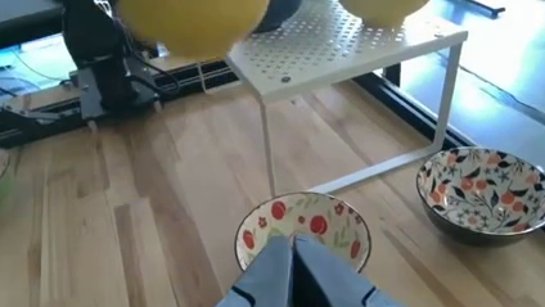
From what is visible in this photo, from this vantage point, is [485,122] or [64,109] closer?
[64,109]

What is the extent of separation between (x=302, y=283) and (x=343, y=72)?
34.6cm

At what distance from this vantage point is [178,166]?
564mm

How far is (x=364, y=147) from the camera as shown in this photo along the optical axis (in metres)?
0.560

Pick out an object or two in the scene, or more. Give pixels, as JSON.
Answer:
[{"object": "red-flowered bowl", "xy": [303, 228]}]

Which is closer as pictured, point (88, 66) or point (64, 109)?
point (88, 66)

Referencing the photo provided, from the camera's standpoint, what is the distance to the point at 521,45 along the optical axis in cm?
256.7

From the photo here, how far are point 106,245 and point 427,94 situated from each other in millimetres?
1882

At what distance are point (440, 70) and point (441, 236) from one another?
199.9 cm

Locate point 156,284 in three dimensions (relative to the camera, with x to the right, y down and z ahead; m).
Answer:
(-0.119, 0.133, 0.412)

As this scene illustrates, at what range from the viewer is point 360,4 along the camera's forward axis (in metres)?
0.439

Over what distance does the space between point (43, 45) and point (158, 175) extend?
69.6cm

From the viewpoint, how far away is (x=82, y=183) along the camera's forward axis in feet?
1.819

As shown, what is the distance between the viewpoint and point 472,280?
1.266 ft

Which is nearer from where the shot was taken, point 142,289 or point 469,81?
point 142,289

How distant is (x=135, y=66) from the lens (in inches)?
27.50

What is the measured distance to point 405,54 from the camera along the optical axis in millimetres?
427

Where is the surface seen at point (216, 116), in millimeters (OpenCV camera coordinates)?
(-88, -58, 657)
